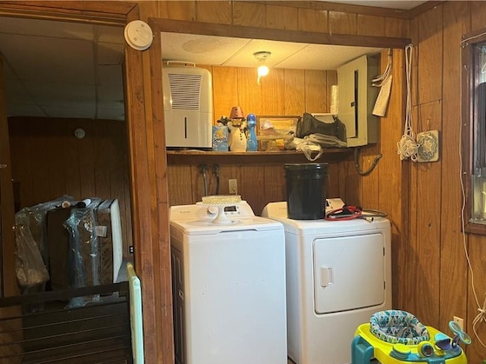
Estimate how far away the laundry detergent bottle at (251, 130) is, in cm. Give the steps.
Edges: (252, 113), (251, 151)
Actual size ≈ 27.3 cm
Apparent size = √((252 - 251)² + (151 - 113)²) = 38 px
Focal length ≈ 410 px
Distance from the camera = focal length × actual size / apparent size = 410 × 27.3 / 38 = 294.6 cm
